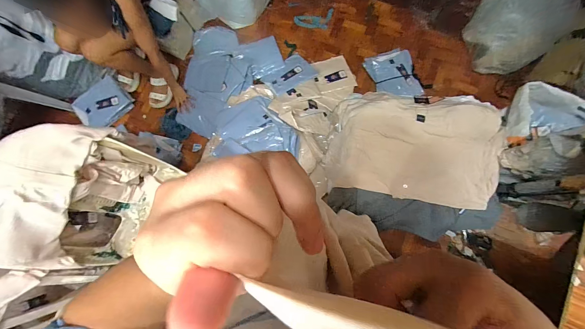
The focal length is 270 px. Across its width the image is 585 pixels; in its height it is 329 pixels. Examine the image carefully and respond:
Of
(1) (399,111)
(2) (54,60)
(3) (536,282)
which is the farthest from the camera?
(2) (54,60)

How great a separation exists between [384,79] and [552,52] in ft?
2.373

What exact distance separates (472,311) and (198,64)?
58.79 inches

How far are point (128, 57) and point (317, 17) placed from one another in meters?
0.971

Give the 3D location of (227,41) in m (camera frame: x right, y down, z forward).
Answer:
(-0.348, -0.655, 1.416)

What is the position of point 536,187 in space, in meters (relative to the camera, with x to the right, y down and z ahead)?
(0.664, 0.063, 0.723)

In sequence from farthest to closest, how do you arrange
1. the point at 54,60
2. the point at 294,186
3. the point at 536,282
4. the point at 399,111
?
1. the point at 54,60
2. the point at 536,282
3. the point at 399,111
4. the point at 294,186

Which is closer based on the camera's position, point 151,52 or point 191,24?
point 151,52

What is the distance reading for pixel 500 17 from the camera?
4.031ft

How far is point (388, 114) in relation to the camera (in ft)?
2.577

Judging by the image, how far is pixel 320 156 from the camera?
123.2 centimetres

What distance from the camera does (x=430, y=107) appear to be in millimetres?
797

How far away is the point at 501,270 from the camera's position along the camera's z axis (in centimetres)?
123.0

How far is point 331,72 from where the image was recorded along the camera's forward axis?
4.515 ft

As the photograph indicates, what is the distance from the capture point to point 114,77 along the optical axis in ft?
4.520

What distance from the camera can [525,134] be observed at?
819mm

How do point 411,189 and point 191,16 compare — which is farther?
point 191,16

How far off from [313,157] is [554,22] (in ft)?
3.904

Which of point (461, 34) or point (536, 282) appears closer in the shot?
point (536, 282)

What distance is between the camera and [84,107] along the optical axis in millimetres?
1404

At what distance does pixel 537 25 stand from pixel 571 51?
0.581 feet

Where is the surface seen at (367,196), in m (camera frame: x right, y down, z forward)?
(0.226, 0.096, 0.805)

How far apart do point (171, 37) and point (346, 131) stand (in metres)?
1.064
